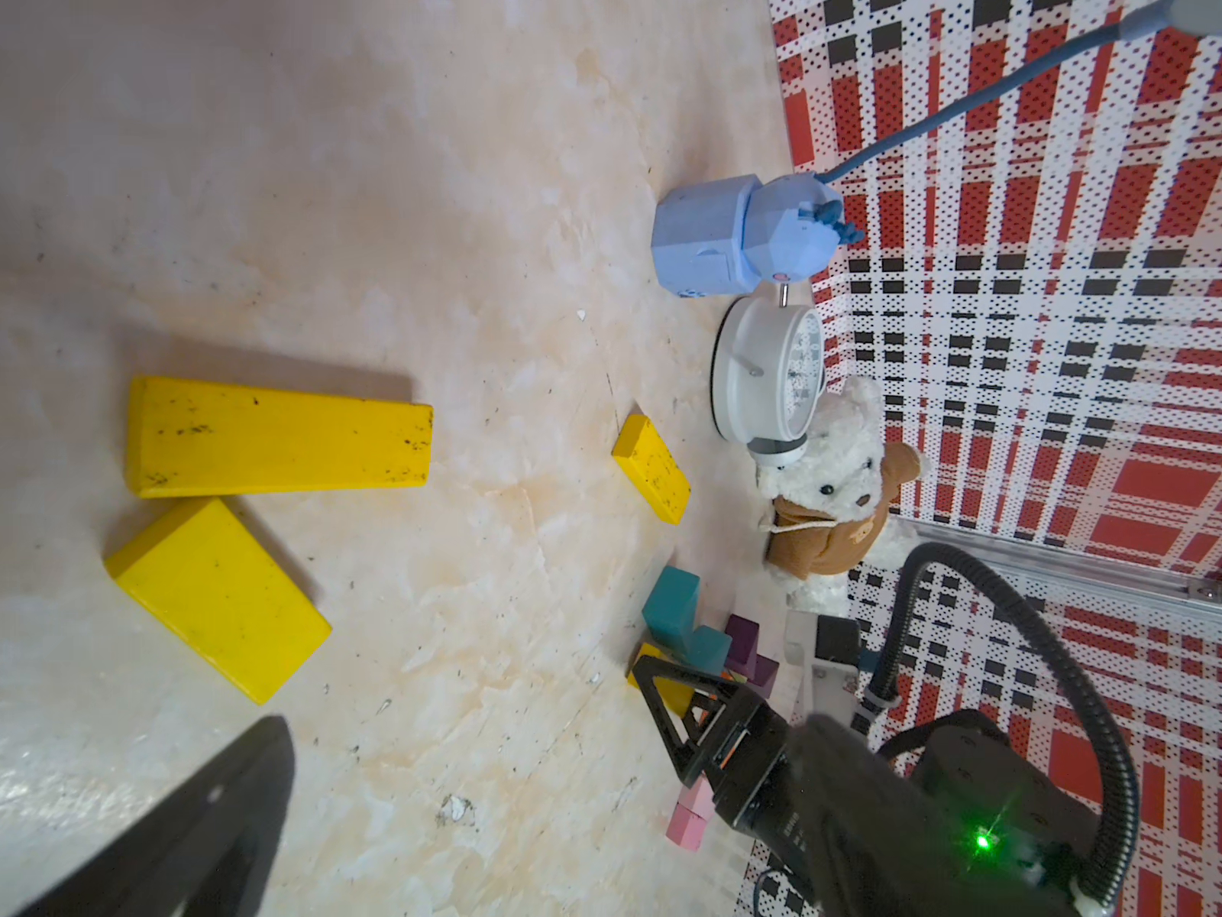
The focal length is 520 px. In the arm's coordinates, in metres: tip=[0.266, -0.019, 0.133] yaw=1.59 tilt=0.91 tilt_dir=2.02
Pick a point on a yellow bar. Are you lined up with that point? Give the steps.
Yellow bar: pixel (214, 437)
Spot straight below the gripper: (283, 592)
Offset right in the image ≈ -0.017 m
Offset up in the image ≈ 0.048 m
Image right, in the arm's axes = (cos(yaw), sin(yaw)) = (cos(1.59), sin(1.59)) = (-0.019, 1.000)
Image up, in the arm's axes = (-sin(yaw), cos(yaw)) = (-1.000, -0.019)
Move = offset right × image right + offset up × image up = -0.017 × (-0.019, 1.000) + 0.048 × (-1.000, -0.019) = (-0.048, -0.018) m
Target = tip + move = (0.266, -0.019) + (-0.048, -0.018) = (0.218, -0.037) m
Distance to move = √((-0.048)² + (-0.018)²) = 0.051 m
Lined up (within 0.02 m)? 0.051 ≥ 0.02, so no
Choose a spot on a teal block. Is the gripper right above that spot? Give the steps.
Teal block: pixel (667, 613)
Spot straight below the gripper: (283, 592)
Offset right in the image ≈ 0.263 m
Offset up in the image ≈ -0.094 m
Image right, in the arm's axes = (cos(yaw), sin(yaw)) = (cos(1.59), sin(1.59)) = (-0.019, 1.000)
Image up, in the arm's axes = (-sin(yaw), cos(yaw)) = (-1.000, -0.019)
Move = offset right × image right + offset up × image up = 0.263 × (-0.019, 1.000) + (-0.094) × (-1.000, -0.019) = (0.089, 0.265) m
Target = tip + move = (0.266, -0.019) + (0.089, 0.265) = (0.355, 0.246) m
Distance to move = √(0.089² + 0.265²) = 0.280 m
Lined up (within 0.02 m)? 0.280 ≥ 0.02, so no
